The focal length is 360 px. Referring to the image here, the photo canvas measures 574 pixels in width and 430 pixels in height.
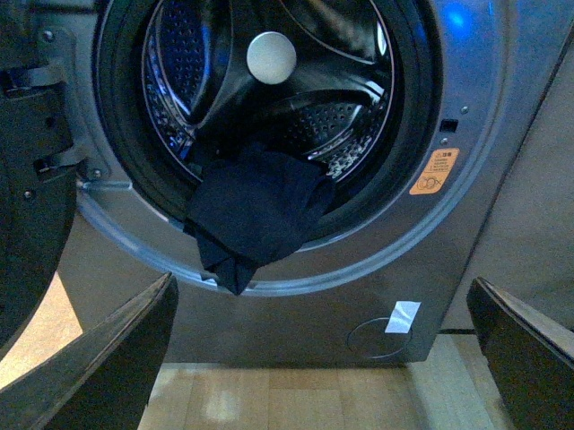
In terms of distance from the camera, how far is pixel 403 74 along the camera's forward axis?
0.413 metres

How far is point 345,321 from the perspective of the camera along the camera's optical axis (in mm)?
574

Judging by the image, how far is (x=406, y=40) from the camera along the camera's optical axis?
37.3cm

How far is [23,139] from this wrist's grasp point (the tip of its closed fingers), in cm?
35.8

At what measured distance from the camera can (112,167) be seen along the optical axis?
0.414 meters

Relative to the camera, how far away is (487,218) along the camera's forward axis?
453mm

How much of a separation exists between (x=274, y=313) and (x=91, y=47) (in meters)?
0.418

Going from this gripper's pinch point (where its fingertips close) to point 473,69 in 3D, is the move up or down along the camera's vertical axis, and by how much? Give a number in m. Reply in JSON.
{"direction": "up", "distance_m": 0.167}

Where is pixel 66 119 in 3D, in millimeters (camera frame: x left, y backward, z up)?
(226, -365, 104)

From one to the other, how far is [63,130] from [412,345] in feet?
1.953

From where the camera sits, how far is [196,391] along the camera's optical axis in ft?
2.072

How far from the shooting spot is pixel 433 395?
0.633 m

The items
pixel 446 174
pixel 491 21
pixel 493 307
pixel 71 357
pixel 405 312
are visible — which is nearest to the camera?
pixel 71 357

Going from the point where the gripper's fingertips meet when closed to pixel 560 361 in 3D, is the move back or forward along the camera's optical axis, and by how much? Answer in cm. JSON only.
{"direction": "back", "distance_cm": 3.2}

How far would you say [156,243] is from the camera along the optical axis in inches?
18.91

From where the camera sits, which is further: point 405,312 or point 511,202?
point 405,312

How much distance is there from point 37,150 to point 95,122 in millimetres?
61

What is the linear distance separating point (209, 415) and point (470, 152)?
1.870 ft

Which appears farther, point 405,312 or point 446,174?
point 405,312

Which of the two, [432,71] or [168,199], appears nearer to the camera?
[432,71]

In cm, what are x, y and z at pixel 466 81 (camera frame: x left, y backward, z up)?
(-18.1, -35.7, 13.9)

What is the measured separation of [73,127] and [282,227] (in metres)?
0.262

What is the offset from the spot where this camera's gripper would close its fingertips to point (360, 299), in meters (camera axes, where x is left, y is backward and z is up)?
(-0.101, -0.442, -0.103)

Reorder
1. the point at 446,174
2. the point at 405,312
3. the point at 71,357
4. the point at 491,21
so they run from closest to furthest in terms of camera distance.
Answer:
the point at 71,357, the point at 491,21, the point at 446,174, the point at 405,312

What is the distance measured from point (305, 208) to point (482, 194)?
22.1cm

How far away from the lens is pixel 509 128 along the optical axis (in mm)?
384

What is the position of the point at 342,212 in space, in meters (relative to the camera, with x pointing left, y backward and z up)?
(-0.079, -0.513, 0.011)
